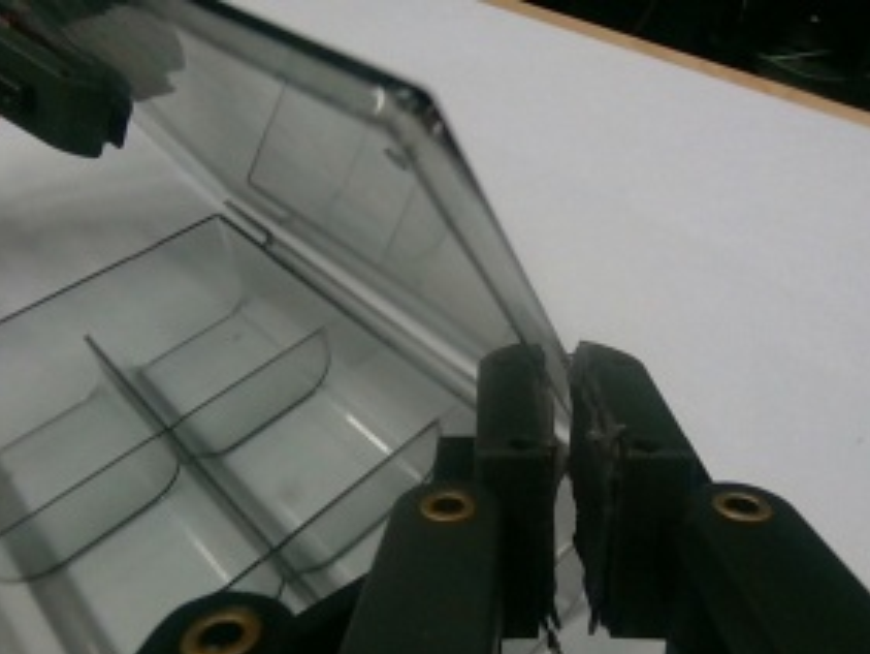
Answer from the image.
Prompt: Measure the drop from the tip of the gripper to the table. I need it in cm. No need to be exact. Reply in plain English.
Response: The tips are 10 cm up.

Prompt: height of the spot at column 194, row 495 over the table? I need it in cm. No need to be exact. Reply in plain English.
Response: It's 0 cm up.

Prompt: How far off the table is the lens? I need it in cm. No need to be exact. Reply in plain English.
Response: The camera is at 19 cm.

